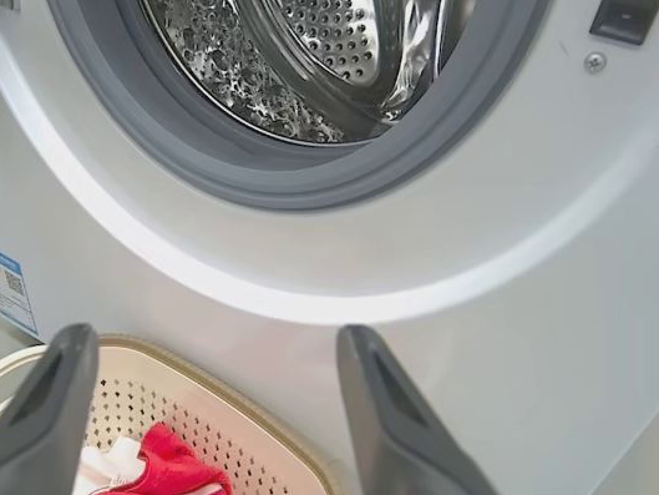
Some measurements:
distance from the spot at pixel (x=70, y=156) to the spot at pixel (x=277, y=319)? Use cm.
21.9 centimetres.
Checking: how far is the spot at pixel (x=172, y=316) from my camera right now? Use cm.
48.7 centimetres.
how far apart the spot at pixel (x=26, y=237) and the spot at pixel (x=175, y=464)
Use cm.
25.6 centimetres.
